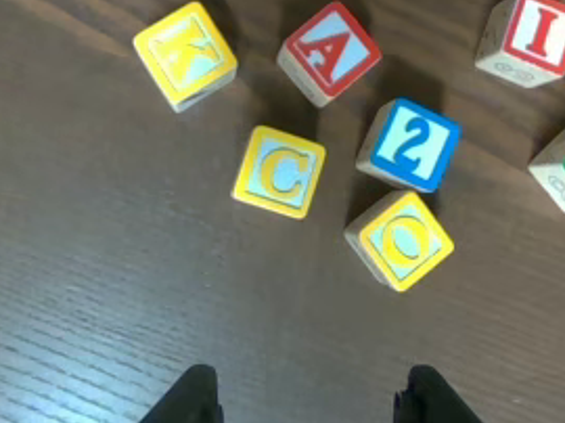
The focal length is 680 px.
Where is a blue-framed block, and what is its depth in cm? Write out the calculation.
Position in the image: (427, 128)
Opposite edges: (379, 131), (449, 160)
Size in the image = √((449 - 379)² + (160 - 131)²) = 76 px
True size ≈ 3.0 cm
Depth = focal length × true size / size in the image = 680 × 3.0 / 76 = 26.8 cm
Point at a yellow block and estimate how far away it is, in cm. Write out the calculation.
Position in the image: (283, 160)
Opposite edges: (267, 207), (292, 134)
Size in the image = √((292 - 267)² + (207 - 134)²) = 77 px
True size ≈ 3.0 cm
Depth = focal length × true size / size in the image = 680 × 3.0 / 77 = 26.5 cm
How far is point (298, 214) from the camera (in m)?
0.26
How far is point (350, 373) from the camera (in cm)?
29.4
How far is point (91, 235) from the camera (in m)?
0.28
